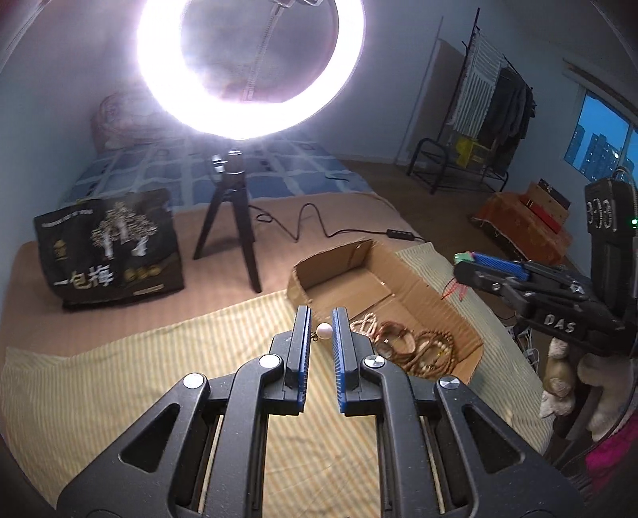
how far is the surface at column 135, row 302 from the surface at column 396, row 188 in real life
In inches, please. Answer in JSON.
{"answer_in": 66.0}
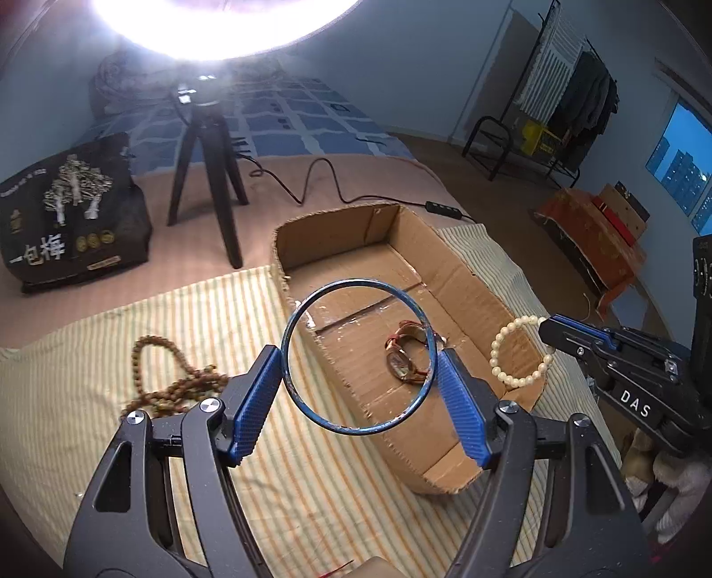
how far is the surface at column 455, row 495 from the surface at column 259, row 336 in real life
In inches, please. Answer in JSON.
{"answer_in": 9.1}
